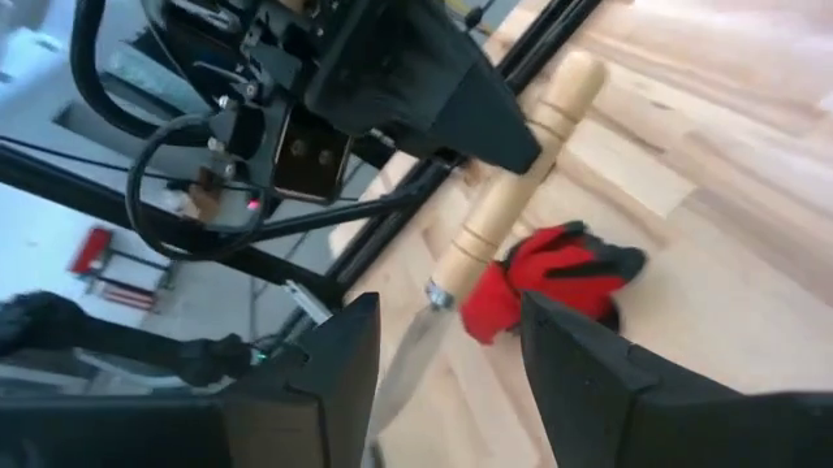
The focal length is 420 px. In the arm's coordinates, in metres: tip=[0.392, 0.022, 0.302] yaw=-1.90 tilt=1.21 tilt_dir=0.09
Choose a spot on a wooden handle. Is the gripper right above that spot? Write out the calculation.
Wooden handle: pixel (577, 82)
Where the gripper would land: (775, 464)
Offset right in the image ≈ 0.045 m, ignoring height (the point only appears left of the landing spot because of the viewpoint)
Offset up in the image ≈ 0.067 m
Image right, in the arm's axes = (cos(yaw), sin(yaw)) = (cos(-1.90), sin(-1.90)) = (-0.323, -0.946)
Image up, in the arm's axes = (-sin(yaw), cos(yaw)) = (0.946, -0.323)
Move = offset right × image right + offset up × image up = 0.045 × (-0.323, -0.946) + 0.067 × (0.946, -0.323) = (0.049, -0.064) m
Target = tip + move = (0.392, 0.022) + (0.049, -0.064) = (0.441, -0.042) m
Length of the move = √(0.049² + (-0.064)²) = 0.081 m
Lined up (within 0.02 m)? 0.081 ≥ 0.02, so no
